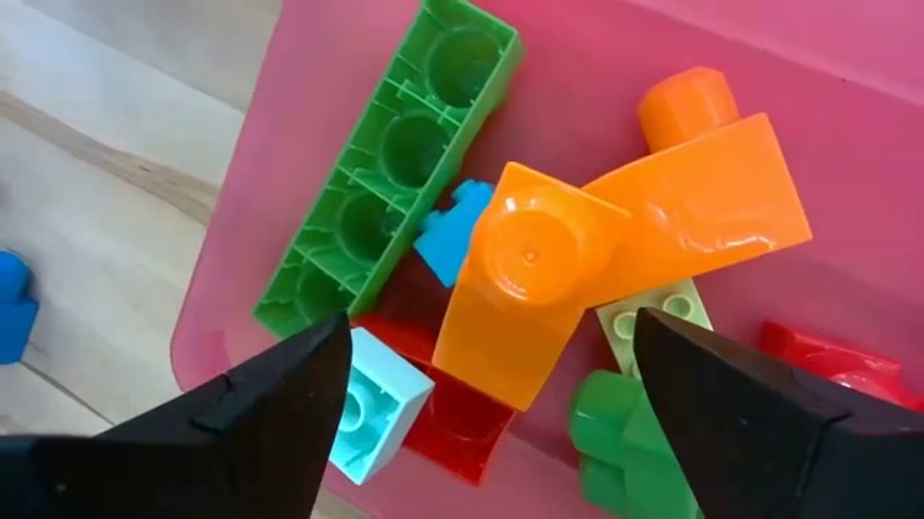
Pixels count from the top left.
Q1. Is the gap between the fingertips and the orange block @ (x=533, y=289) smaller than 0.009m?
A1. No

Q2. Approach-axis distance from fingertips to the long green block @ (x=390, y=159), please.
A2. 67mm

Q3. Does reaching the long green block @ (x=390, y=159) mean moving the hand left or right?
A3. Left

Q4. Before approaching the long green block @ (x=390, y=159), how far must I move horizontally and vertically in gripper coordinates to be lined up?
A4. 34mm to the left and 31mm up

